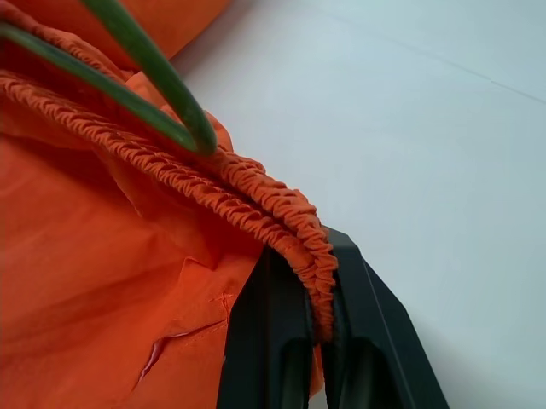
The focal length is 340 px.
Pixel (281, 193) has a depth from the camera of 6.9 centimetres.
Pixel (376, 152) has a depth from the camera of 20.5 centimetres.
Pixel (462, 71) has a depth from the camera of 24.7 centimetres.
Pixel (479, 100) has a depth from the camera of 23.1 centimetres.
